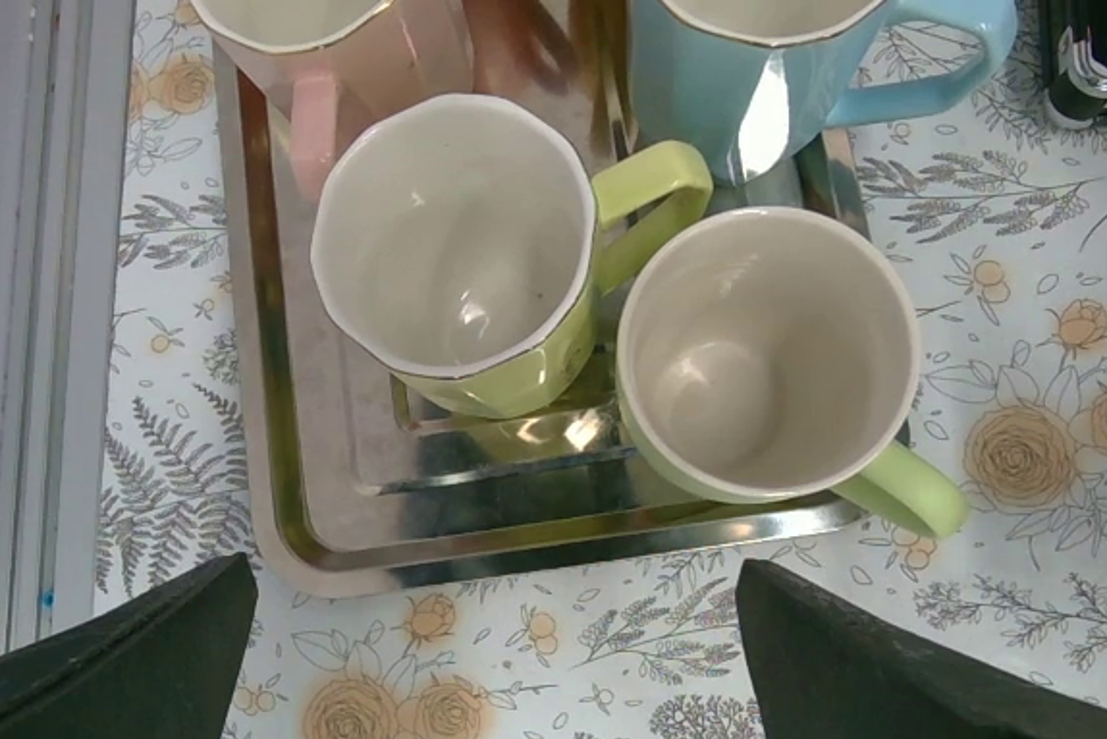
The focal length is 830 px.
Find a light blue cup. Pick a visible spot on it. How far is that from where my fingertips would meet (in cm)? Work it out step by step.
Where the fingertips would meet: at (491, 576), depth: about 14.9 cm
Light blue cup: at (741, 62), depth: about 23.7 cm
Ahead = object depth - fingertip depth = 23.7 - 14.9 = 8.8 cm
Right of the fingertips: about 7.1 cm
Down from the fingertips: about -13.6 cm
Distance = sqrt(ahead^2 + right^2 + down^2) = sqrt(8.8^2 + 7.1^2 + (-13.6)^2) = 17.7 cm
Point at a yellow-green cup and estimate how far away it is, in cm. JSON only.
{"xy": [461, 261], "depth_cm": 32.1}
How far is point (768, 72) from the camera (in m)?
0.242
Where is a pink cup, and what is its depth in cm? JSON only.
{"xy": [344, 58], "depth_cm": 25.4}
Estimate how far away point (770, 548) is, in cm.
31.9
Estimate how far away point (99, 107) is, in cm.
40.4
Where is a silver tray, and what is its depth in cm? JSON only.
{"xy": [411, 496], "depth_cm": 34.2}
